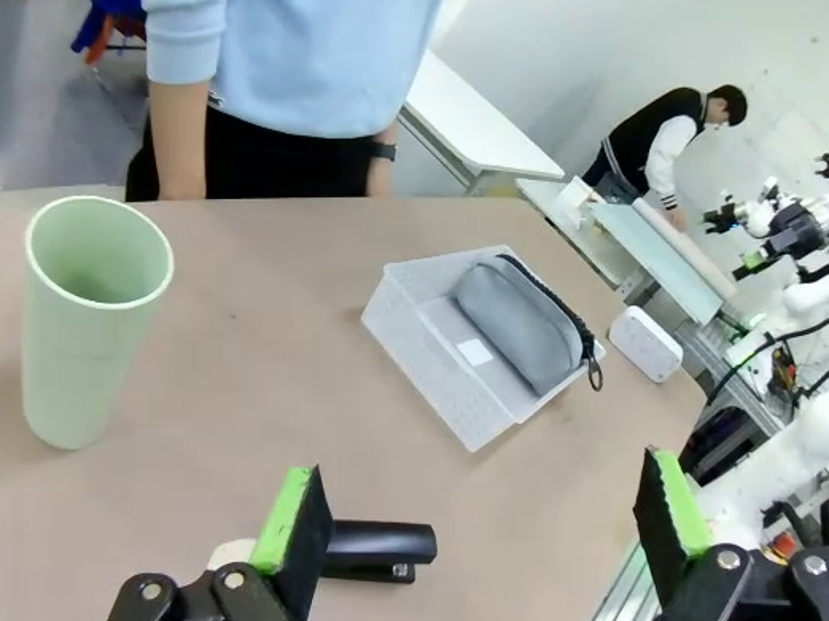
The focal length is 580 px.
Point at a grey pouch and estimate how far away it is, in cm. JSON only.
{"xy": [525, 320], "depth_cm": 72.2}
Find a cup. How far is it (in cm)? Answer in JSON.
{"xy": [97, 255], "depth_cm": 31.6}
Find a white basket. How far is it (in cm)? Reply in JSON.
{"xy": [412, 312], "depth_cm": 57.9}
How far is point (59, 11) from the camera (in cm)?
228.4
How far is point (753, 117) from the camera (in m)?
2.643
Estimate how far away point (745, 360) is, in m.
1.746
